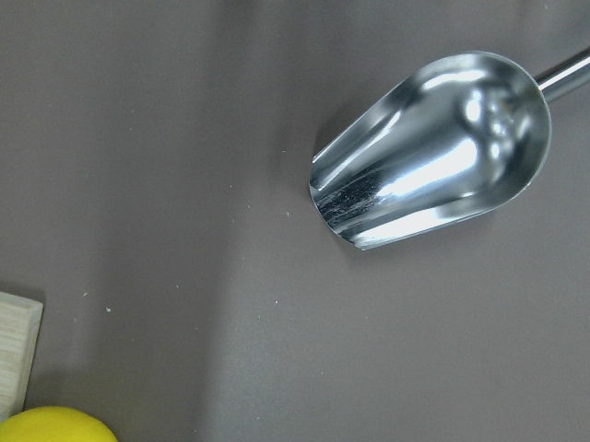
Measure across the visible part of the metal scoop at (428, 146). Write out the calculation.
Actual size ≈ 15.4 cm
Endpoints: (309, 187), (547, 107)
Apparent size = √((547 - 309)² + (187 - 107)²) = 251 px
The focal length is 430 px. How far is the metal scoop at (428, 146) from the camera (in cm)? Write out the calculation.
Depth = focal length × actual size / apparent size = 430 × 15.4 / 251 = 26.4 cm
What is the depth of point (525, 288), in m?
0.302
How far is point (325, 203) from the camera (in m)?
0.288
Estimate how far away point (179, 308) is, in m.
0.301
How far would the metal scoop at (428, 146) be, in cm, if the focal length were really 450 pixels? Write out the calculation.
Depth = focal length × actual size / apparent size = 450 × 15.4 / 251 = 27.6 cm
